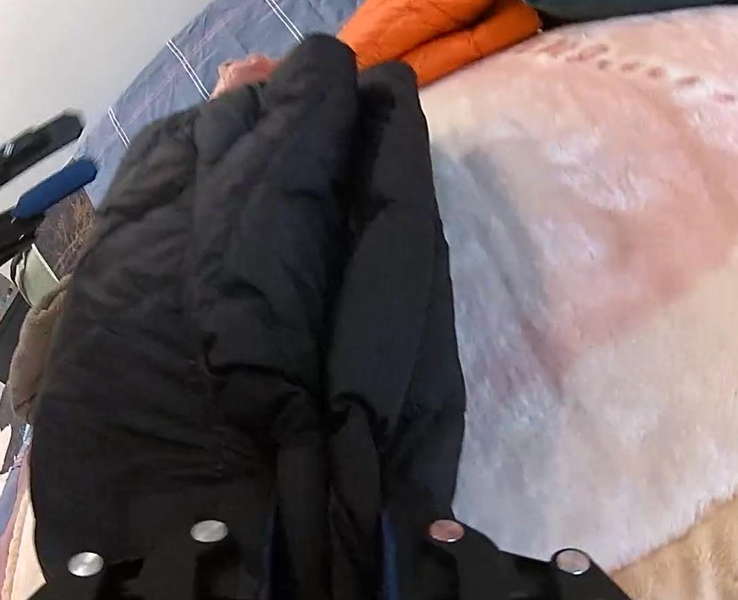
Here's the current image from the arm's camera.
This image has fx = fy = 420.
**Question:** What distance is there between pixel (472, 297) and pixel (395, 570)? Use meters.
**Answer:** 0.134 meters.

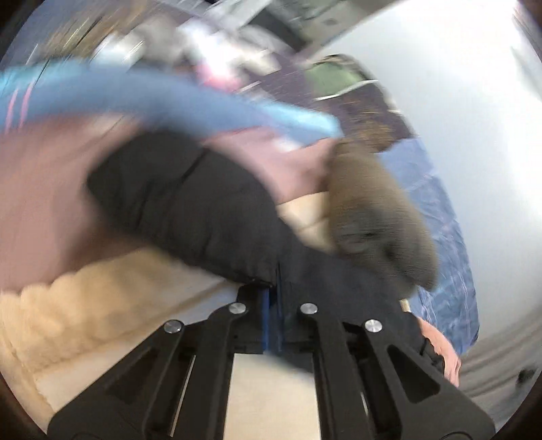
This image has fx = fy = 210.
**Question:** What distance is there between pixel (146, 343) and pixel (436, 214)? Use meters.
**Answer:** 1.265 meters.

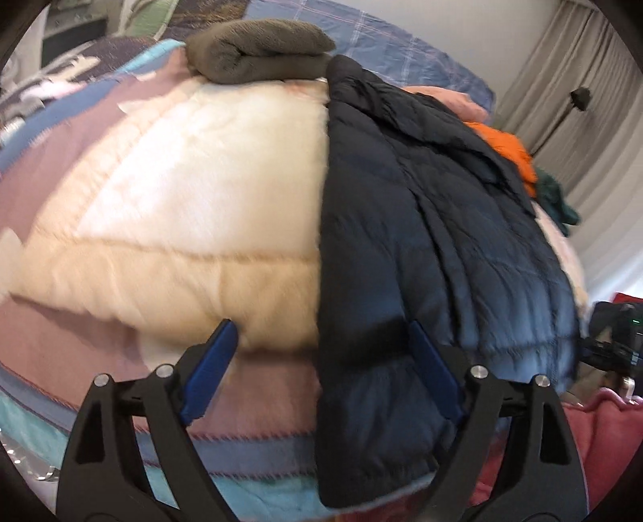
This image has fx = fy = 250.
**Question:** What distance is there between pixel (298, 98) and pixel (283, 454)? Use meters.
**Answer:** 0.399 meters.

